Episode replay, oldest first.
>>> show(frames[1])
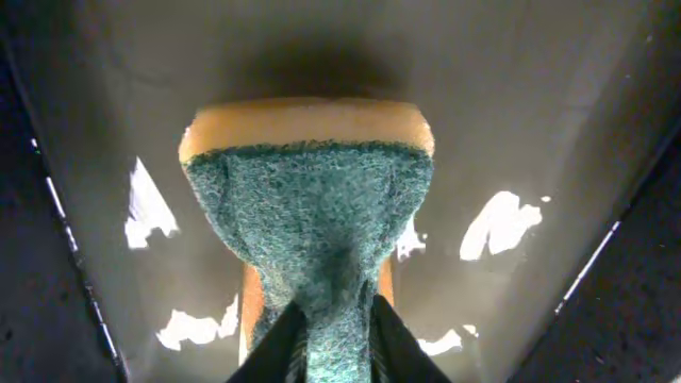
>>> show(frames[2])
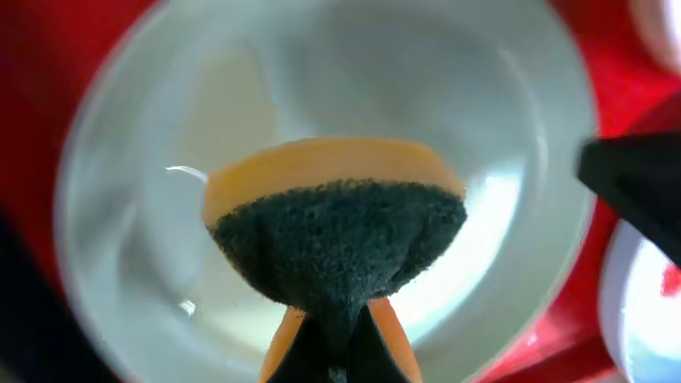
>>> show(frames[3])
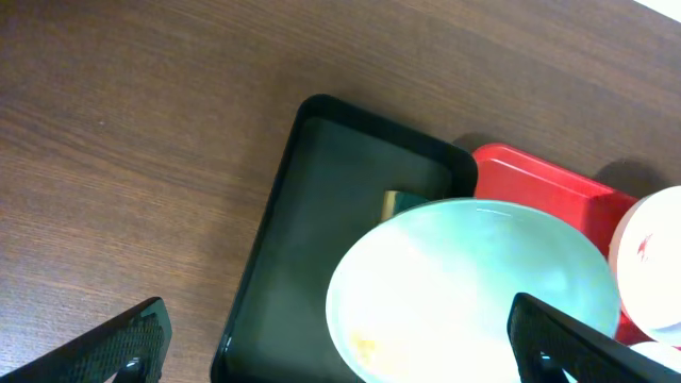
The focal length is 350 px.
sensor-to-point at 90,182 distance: 30 cm
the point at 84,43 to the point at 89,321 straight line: 25 cm
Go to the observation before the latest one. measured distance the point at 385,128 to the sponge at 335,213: 7 cm
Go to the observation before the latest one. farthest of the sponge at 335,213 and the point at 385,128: The point at 385,128
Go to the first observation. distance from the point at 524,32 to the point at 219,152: 8 cm
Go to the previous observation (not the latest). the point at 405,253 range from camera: 9 cm
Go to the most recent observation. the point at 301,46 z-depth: 36 cm
